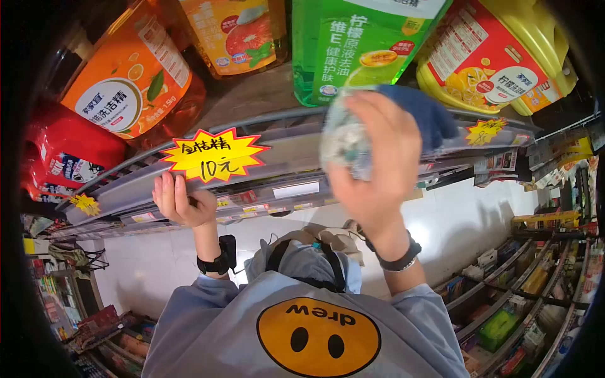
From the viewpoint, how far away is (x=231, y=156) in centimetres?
16.8

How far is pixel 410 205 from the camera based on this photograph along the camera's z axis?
1.485 metres

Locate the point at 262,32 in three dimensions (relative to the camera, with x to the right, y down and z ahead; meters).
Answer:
(-0.047, -0.143, 0.120)

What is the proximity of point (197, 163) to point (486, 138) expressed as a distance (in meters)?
0.402

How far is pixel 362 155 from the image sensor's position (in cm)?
14.2

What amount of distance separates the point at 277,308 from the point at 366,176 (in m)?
0.235

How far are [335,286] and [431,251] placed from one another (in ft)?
4.992

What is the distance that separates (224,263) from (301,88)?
31.7cm

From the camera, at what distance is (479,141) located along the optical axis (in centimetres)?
21.6

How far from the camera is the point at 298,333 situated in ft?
0.673

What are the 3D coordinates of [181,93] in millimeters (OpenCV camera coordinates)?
(-119, -90, 124)

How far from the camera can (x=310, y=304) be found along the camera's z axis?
285 millimetres

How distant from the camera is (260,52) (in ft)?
0.479

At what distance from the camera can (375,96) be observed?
0.126 meters

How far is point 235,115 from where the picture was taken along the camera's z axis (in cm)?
17.5

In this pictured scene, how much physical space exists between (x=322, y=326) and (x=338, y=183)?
20.7 cm

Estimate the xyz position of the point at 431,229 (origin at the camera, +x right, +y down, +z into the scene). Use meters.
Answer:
(1.015, 0.305, 1.476)
